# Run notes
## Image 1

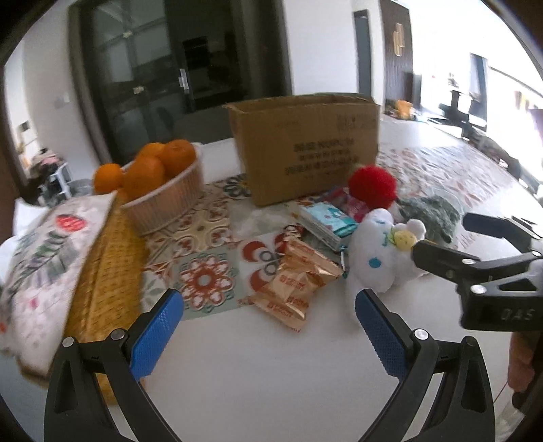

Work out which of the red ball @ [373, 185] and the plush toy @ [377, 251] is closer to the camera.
plush toy
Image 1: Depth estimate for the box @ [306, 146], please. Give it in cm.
27.9
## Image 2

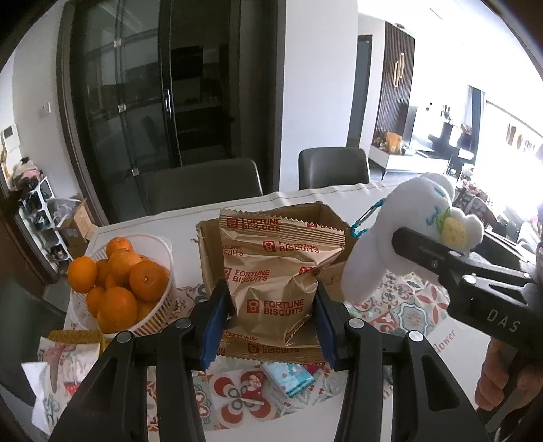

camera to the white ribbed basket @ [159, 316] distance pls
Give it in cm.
30.5
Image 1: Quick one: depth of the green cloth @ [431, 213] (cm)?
23.7
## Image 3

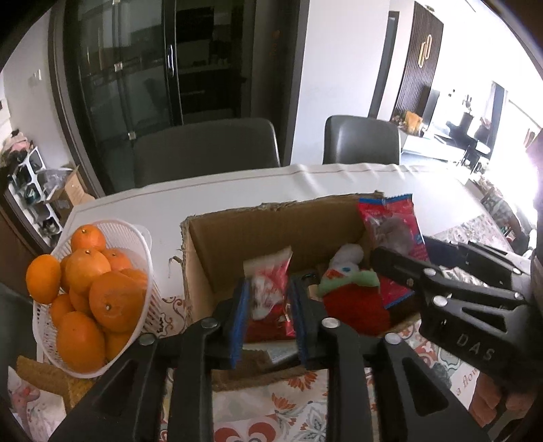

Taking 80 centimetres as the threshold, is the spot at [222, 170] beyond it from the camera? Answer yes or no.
no
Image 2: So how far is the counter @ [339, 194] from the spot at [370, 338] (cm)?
69.6
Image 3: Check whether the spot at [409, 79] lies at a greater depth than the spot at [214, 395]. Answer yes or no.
yes
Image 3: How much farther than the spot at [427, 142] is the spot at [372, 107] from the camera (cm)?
37.1
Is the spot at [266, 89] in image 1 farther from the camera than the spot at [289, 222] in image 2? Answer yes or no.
yes
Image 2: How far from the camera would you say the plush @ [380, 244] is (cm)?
13.2
